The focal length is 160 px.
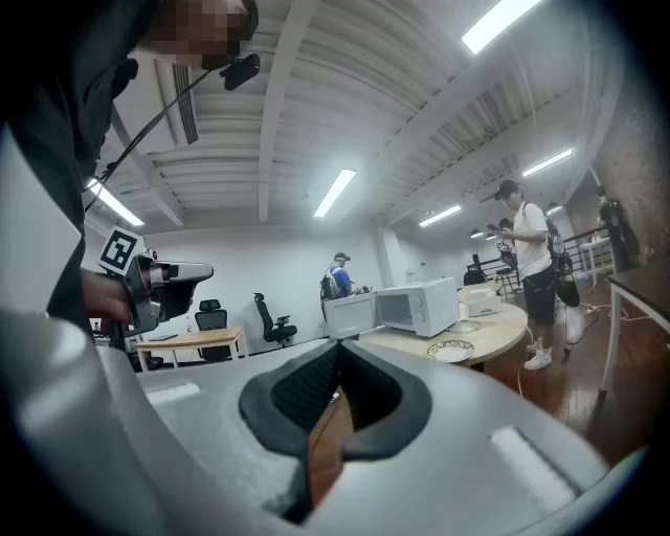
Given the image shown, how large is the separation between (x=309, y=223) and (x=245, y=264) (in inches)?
65.43

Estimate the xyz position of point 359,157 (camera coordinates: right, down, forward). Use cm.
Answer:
(32.0, -166.3, 216.7)

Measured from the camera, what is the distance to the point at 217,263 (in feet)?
8.617

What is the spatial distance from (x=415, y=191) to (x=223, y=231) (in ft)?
13.964

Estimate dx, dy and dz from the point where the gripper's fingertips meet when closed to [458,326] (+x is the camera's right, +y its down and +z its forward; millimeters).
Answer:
(627, 265, 577)

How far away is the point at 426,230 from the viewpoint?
17.094 feet

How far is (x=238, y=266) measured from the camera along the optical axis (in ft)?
9.149

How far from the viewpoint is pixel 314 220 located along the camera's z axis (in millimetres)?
3659

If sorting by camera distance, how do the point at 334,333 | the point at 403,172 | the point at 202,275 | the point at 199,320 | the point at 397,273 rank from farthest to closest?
1. the point at 397,273
2. the point at 403,172
3. the point at 199,320
4. the point at 334,333
5. the point at 202,275

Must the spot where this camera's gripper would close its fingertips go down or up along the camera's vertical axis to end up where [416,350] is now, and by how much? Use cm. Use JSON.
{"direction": "down", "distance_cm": 30.6}

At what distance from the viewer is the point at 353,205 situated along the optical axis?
3.036 metres

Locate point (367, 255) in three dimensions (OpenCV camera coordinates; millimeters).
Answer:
(766, -242, 4115)

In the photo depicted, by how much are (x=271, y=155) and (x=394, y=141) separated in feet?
5.381

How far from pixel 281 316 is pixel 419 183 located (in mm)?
4018

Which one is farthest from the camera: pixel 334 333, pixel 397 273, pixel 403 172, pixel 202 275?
pixel 397 273

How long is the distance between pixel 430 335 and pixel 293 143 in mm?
2418

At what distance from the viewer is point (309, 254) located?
345.1cm

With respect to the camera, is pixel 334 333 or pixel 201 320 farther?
pixel 201 320

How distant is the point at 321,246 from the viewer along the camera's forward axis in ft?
11.856

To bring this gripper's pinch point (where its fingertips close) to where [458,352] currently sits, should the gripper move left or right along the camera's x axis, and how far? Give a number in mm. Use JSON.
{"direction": "right", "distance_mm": 438}

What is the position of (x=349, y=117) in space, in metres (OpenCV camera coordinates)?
(0.122, -1.745, 1.475)

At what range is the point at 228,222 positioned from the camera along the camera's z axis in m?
2.790

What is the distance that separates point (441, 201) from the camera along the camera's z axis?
3904 mm

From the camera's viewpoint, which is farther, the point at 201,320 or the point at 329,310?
the point at 201,320

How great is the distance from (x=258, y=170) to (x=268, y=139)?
813mm

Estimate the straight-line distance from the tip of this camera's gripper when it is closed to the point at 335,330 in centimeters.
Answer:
88.8

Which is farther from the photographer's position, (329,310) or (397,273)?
(397,273)
